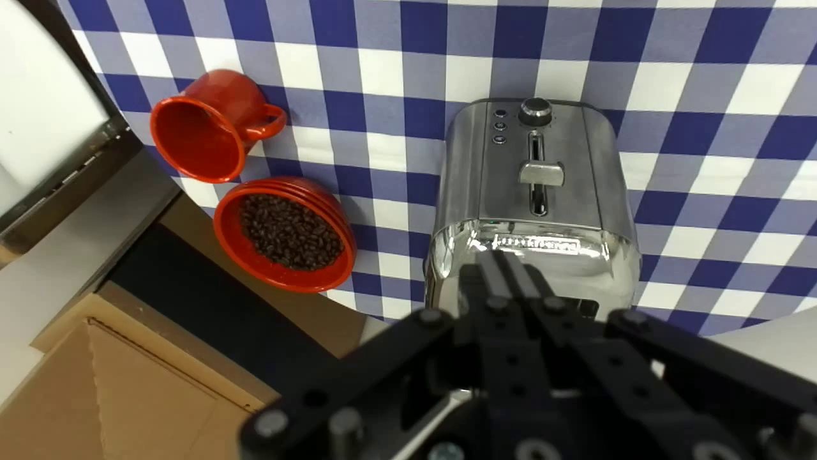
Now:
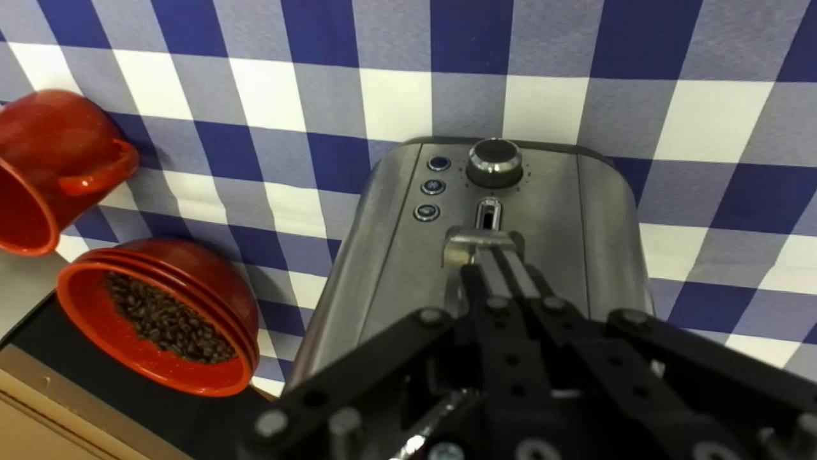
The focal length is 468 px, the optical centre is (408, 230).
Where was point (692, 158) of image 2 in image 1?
[648, 109]
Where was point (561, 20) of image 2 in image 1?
[574, 27]
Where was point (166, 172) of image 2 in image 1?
[294, 127]
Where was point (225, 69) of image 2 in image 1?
[354, 56]
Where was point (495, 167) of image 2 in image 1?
[537, 113]
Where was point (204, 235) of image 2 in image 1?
[313, 173]
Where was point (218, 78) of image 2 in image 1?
[347, 62]
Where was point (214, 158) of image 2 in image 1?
[332, 116]
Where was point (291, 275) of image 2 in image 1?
[374, 201]
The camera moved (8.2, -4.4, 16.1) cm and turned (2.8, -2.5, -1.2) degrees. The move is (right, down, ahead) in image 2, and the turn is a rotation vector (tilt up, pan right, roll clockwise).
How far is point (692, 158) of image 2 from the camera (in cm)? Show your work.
In image 1: (648, 109)
Lens distortion: small
Corrected for the turn = (648, 109) rotated by (-2.8, 2.5, 1.2) degrees = (674, 136)
Shift in y = 136 - 158 = -22 px
Pixels from centre = 136 - 230 = -94 px
Depth = (focal length * move down - pixels from centre * move ahead) / shift = (468 * (-4.4) - (-94) * 16.1) / (-22) = (-2059.2 - (-1513.4)) / (-22) = -545.8 / (-22) = 24.8 cm
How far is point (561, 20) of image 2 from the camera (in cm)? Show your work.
In image 1: (574, 27)
Lens distortion: small
Corrected for the turn = (574, 27) rotated by (-2.8, 2.5, 1.2) degrees = (598, 54)
Shift in x = 598 - 561 = 37 px
Pixels from centre = 598 - 408 = 190 px
Depth = (focal length * move right - pixels from centre * move ahead) / shift = (468 * 8.2 - 190 * 16.1) / 37 = (3837.6 - 3059) / 37 = 778.6 / 37 = 21.0 cm
